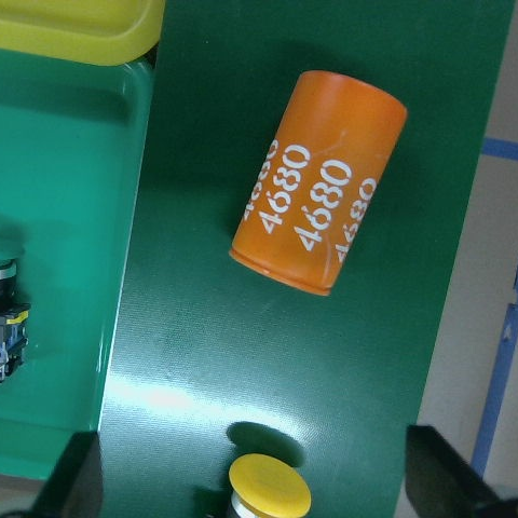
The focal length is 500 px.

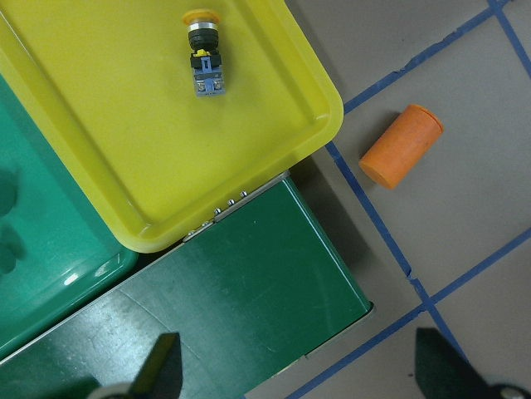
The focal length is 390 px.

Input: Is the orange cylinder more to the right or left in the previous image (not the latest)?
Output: right
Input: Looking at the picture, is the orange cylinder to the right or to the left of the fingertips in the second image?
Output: right
